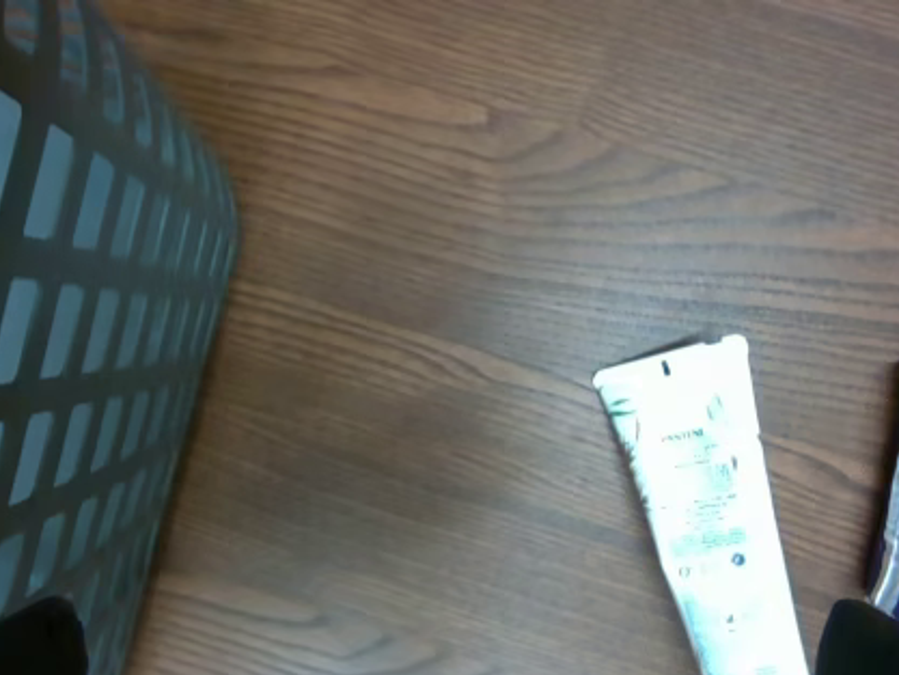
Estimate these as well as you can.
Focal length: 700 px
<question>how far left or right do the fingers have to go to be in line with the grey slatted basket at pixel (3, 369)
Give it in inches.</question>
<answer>Left: 4.1 in</answer>
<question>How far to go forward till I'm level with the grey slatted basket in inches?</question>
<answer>3.2 in</answer>
